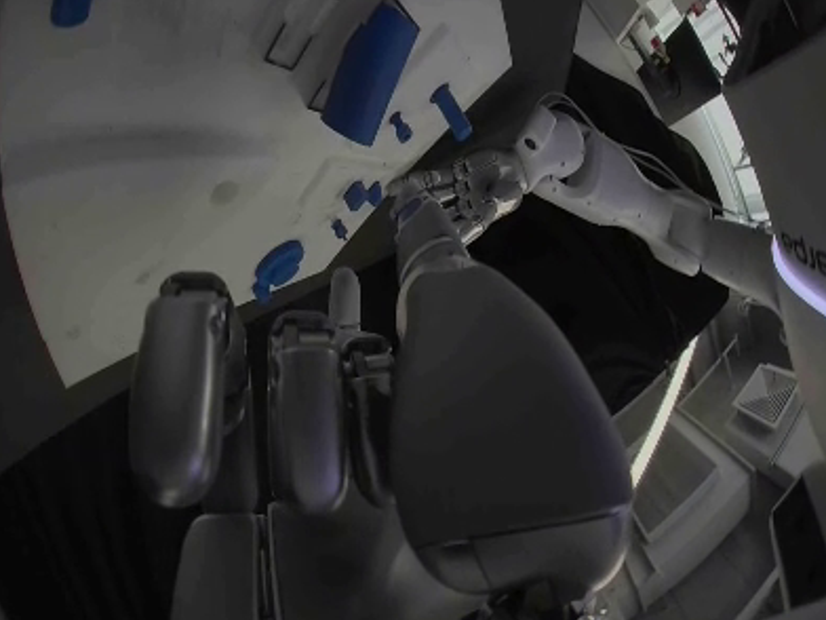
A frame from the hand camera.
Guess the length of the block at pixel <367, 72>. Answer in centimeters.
around 6.5 cm
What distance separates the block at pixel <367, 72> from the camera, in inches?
around 4.9 in
